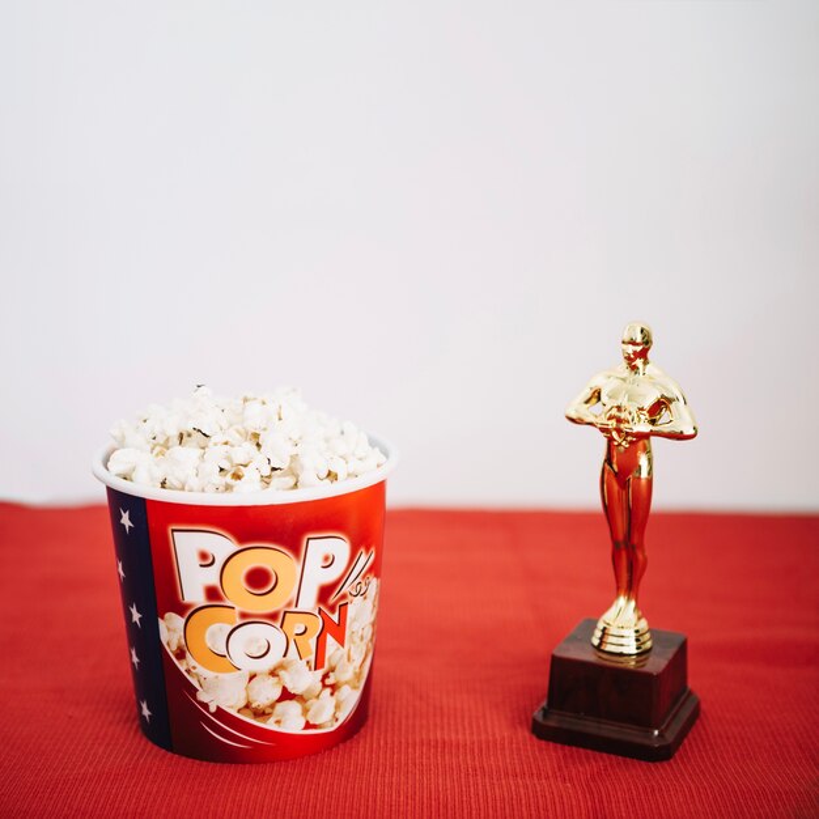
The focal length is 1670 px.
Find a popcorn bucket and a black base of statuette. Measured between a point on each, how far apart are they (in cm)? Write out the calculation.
Popcorn bucket: pixel (250, 611), depth ≈ 89.1 cm
Black base of statuette: pixel (619, 697), depth ≈ 93.0 cm
Gap in the image plane ≈ 20.9 cm
Depth gap = 93.0 - 89.1 = 3.9 cm
Straight-line distance = sqrt(gap in the image plane^2 + depth gap^2) = sqrt(20.9^2 + 3.9^2) = 21.3 cm
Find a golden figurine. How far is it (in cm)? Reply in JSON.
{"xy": [629, 472], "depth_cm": 93.4}
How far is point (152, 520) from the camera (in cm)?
88.6
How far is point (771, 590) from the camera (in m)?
1.172
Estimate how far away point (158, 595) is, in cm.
89.8
